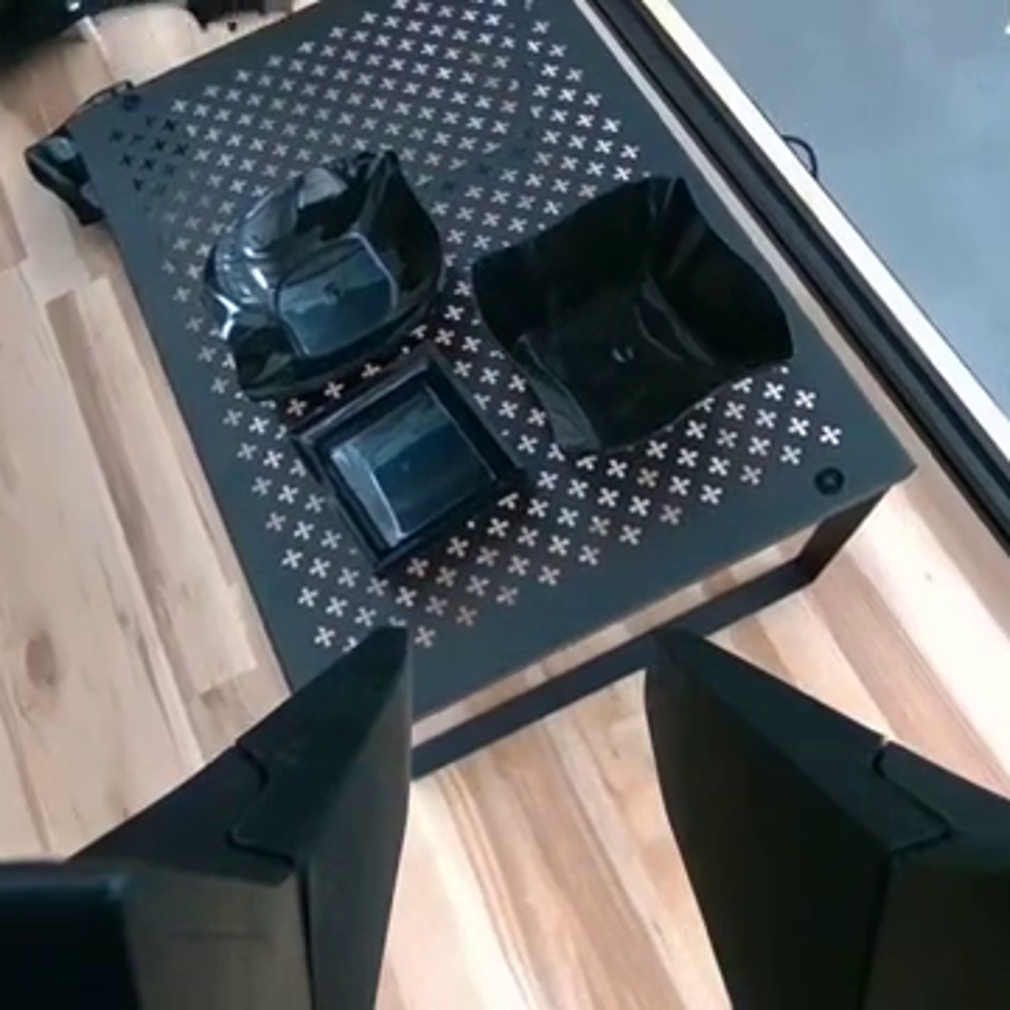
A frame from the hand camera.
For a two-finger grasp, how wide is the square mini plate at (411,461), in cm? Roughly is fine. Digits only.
6
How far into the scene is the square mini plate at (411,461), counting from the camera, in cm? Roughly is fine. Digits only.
33
